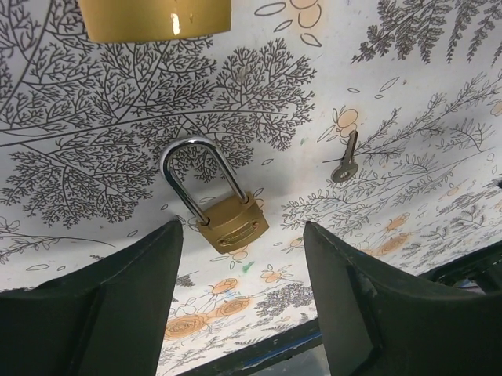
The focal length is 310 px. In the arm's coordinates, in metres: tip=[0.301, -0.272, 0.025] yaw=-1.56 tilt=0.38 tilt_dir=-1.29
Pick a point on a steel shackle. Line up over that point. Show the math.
Steel shackle: at (227, 170)
Spot straight below the gripper: (242, 228)
Error right in the image: about -0.004 m
Error up in the image: about 0.031 m
Image right, in the arm's axes = (cos(yaw), sin(yaw)) = (cos(-1.56), sin(-1.56)) = (0.011, -1.000)
Image up, in the arm's axes = (-sin(yaw), cos(yaw)) = (1.000, 0.011)
Move = error right * image right + error up * image up = -0.004 * (0.011, -1.000) + 0.031 * (1.000, 0.011) = (0.031, 0.004) m
Target = tip + move = (0.301, -0.272) + (0.031, 0.004) = (0.332, -0.268) m
Distance to move = sqrt(0.031^2 + 0.004^2) = 0.031 m
Already lined up (within 0.02 m)? 0.031 >= 0.02, so no
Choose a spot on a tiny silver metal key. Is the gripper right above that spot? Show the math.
Tiny silver metal key: at (345, 160)
Spot straight below the gripper: (242, 228)
Error right in the image: about 0.060 m
Error up in the image: about 0.017 m
Image right, in the arm's axes = (cos(yaw), sin(yaw)) = (cos(-1.56), sin(-1.56)) = (0.011, -1.000)
Image up, in the arm's axes = (-sin(yaw), cos(yaw)) = (1.000, 0.011)
Move = error right * image right + error up * image up = 0.060 * (0.011, -1.000) + 0.017 * (1.000, 0.011) = (0.018, -0.060) m
Target = tip + move = (0.301, -0.272) + (0.018, -0.060) = (0.319, -0.332) m
Distance to move = sqrt(0.018^2 + (-0.060)^2) = 0.063 m
Lined up (within 0.02 m)? 0.063 >= 0.02, so no
